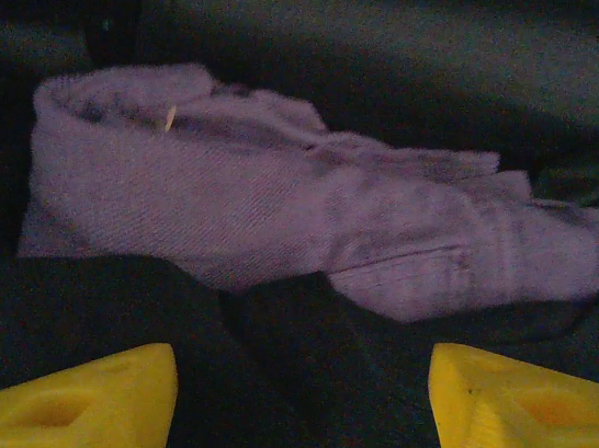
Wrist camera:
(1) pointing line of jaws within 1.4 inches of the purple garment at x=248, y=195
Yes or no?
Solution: yes
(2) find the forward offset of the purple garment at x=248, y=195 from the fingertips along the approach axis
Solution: Close to 52 millimeters.
